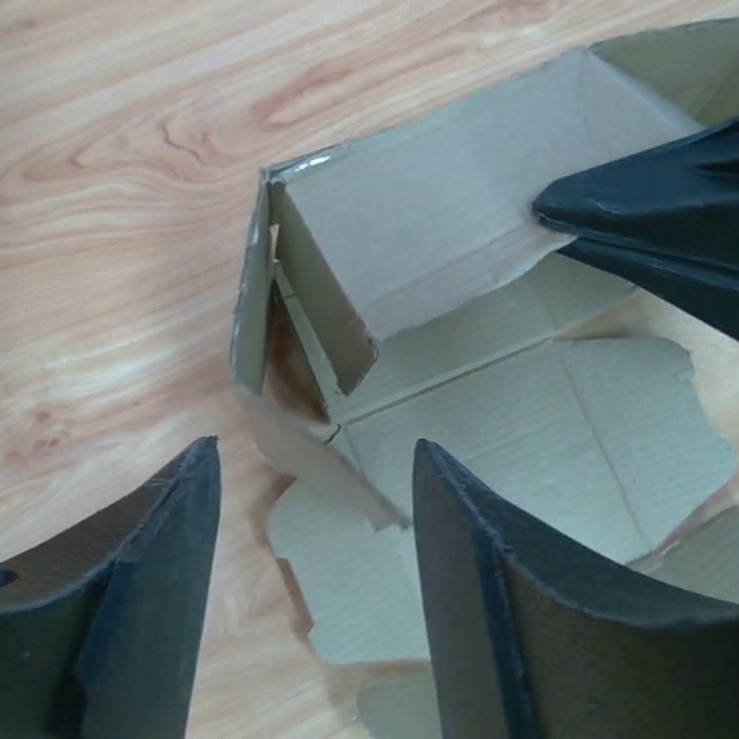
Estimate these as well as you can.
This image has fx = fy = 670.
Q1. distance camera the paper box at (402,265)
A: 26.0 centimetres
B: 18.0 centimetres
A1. B

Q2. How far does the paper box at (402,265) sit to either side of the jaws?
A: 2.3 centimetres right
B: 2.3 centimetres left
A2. A

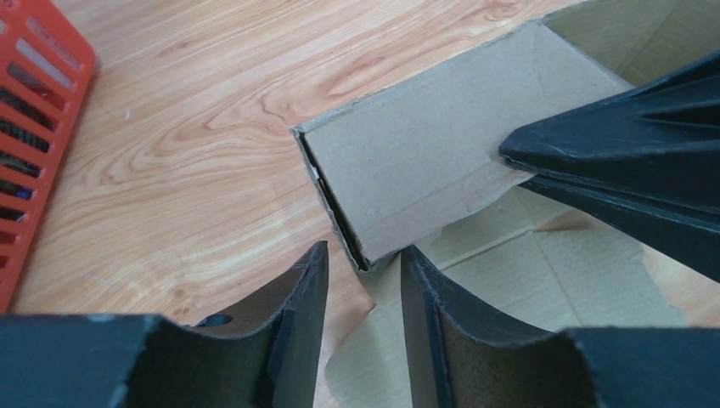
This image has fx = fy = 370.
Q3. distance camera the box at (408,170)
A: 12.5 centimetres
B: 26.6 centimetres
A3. A

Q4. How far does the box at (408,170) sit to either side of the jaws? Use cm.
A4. 1.6 centimetres right.

